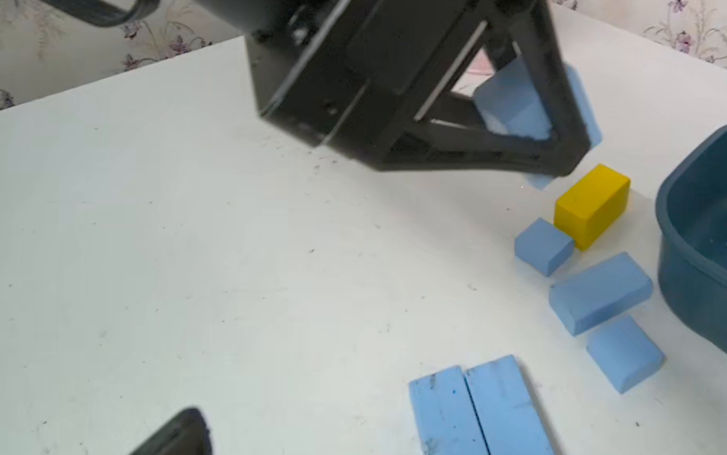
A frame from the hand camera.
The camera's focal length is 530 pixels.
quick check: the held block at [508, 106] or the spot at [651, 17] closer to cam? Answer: The held block at [508, 106].
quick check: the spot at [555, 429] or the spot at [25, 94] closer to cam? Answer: The spot at [555, 429].
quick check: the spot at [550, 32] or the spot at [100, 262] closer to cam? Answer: The spot at [550, 32].
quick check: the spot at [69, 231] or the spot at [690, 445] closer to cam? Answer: The spot at [690, 445].
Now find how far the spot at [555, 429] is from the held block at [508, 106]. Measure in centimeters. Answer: 19.7 cm.
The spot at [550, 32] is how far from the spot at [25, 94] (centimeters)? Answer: 68.7 cm.
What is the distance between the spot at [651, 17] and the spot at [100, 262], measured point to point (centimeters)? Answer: 61.1 cm.
